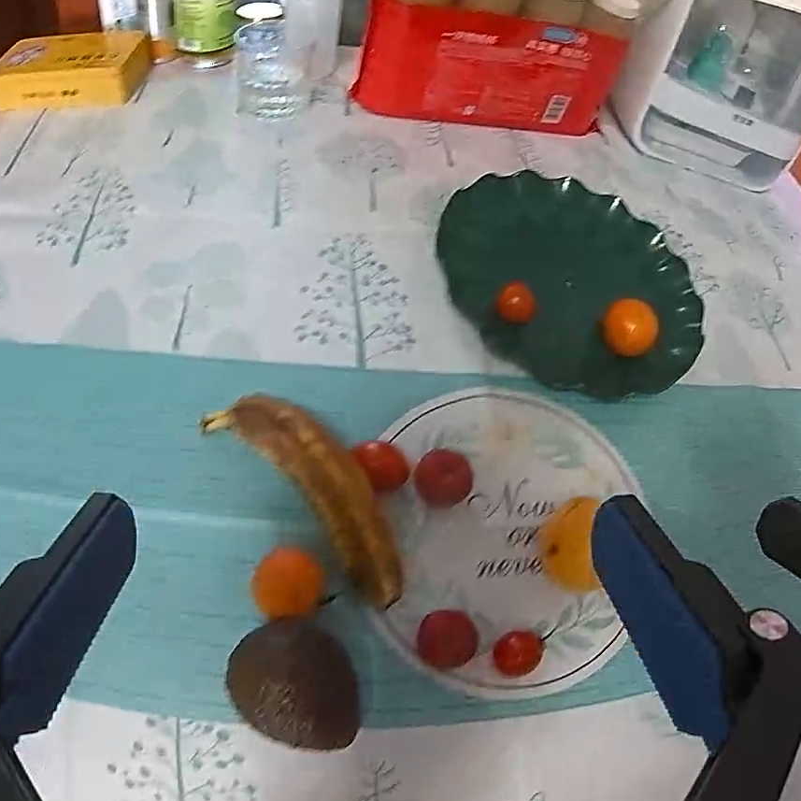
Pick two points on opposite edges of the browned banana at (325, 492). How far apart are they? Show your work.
Actual span ≈ 13.2 cm
Edges: (237, 400), (401, 571)
Span in the image = √((401 − 237)² + (571 − 400)²) = 237 px
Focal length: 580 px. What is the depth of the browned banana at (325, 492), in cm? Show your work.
Distance = focal length × actual span ÷ span in the image = 580 × 13.2 ÷ 237 = 32.3 cm
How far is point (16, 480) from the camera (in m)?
0.31
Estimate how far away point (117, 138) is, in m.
0.52
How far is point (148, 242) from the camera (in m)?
0.43
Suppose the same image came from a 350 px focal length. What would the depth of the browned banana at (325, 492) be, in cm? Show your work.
Distance = focal length × actual span ÷ span in the image = 350 × 13.2 ÷ 237 = 19.5 cm
